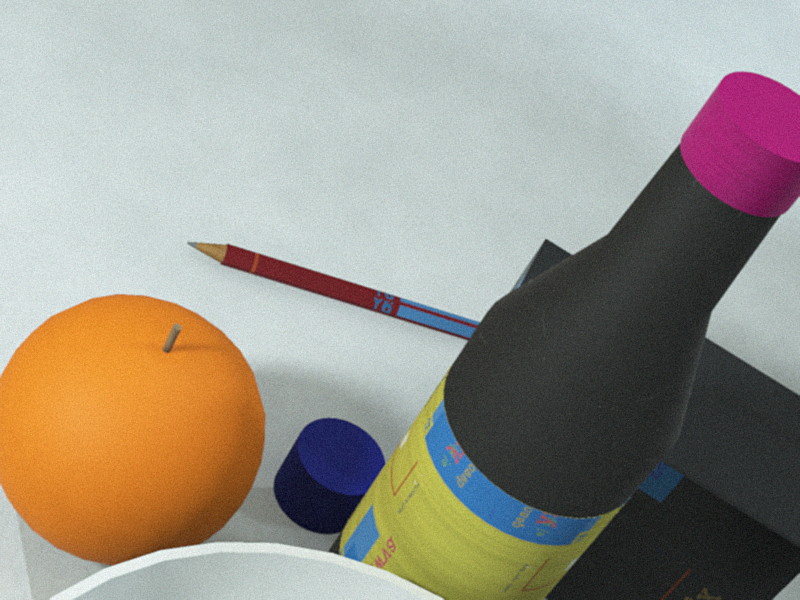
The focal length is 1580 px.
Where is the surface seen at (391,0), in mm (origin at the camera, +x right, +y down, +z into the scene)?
(-4, -144, 762)

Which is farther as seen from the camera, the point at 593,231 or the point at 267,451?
the point at 593,231

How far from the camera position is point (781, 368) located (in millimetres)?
691

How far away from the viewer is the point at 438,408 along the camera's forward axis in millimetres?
424

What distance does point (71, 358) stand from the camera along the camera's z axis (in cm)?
44.3

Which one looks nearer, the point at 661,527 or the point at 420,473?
the point at 420,473

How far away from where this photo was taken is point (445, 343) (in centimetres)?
61.4

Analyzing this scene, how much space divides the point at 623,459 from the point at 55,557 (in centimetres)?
18.3

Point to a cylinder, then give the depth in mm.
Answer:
(327, 474), 513 mm

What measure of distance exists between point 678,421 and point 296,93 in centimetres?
32.3

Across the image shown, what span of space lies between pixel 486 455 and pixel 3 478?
14.4cm

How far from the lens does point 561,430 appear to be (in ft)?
1.287

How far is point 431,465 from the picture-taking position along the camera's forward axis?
424 mm

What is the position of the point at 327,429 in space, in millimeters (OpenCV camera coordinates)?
(-24, 43, 526)

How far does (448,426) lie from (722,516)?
4.88 inches

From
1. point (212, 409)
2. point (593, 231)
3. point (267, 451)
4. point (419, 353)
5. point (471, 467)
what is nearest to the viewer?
point (471, 467)

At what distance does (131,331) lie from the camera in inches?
17.73

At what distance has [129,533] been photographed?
1.457ft
